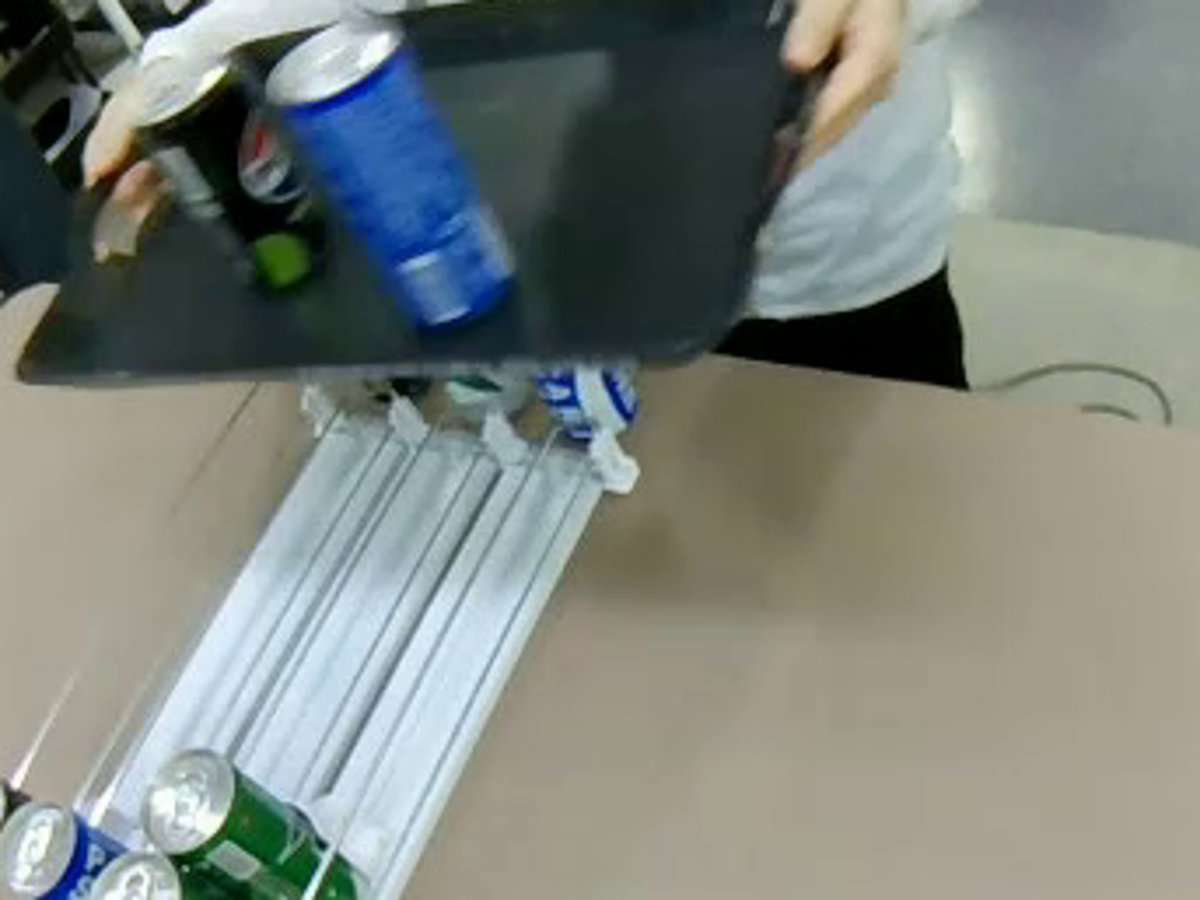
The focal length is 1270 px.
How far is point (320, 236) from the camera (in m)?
0.645
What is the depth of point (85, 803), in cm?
73.2
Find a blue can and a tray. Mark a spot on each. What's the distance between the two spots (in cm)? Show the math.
Blue can: pixel (582, 411), depth ≈ 73.5 cm
Tray: pixel (620, 113), depth ≈ 61.7 cm
Gap in the image plane ≈ 14.1 cm
Depth gap = 73.5 - 61.7 = 11.8 cm
Total distance = sqrt(gap in the image plane^2 + depth gap^2) = sqrt(14.1^2 + 11.8^2) = 18.4 cm
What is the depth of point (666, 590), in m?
0.692
